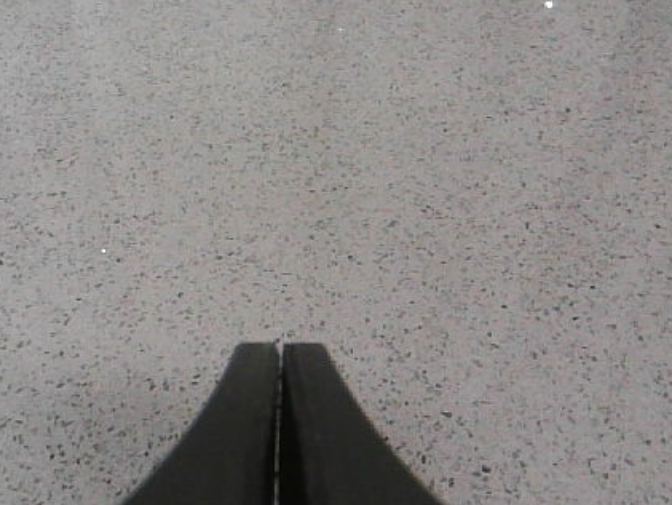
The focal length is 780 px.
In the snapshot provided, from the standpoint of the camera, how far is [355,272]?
346 mm

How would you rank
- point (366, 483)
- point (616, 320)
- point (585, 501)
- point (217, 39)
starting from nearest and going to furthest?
point (366, 483) → point (585, 501) → point (616, 320) → point (217, 39)

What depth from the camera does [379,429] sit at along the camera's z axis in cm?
29.7

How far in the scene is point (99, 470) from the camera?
11.08 inches

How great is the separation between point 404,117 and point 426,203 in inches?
2.57

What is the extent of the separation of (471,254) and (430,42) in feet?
0.552

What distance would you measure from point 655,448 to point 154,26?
0.357 metres

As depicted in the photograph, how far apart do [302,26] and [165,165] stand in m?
0.145

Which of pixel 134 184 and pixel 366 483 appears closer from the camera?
pixel 366 483

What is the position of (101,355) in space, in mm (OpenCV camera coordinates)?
(-94, 41, 313)

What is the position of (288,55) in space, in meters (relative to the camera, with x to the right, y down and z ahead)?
(-0.028, -0.116, 0.456)

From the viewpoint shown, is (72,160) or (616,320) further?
(72,160)

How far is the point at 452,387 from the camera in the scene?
309 millimetres

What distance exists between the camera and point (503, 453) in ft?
0.958

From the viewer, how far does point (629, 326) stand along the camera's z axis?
33.1cm

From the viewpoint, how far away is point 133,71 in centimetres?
44.3

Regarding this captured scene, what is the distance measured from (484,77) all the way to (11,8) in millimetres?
300

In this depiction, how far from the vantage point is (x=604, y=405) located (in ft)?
1.005

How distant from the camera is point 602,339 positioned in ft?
1.072

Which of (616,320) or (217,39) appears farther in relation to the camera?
(217,39)

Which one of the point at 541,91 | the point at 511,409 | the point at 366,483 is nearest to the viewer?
the point at 366,483

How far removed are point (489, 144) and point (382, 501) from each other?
347 millimetres

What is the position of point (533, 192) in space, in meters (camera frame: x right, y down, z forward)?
(0.094, -0.029, 0.383)
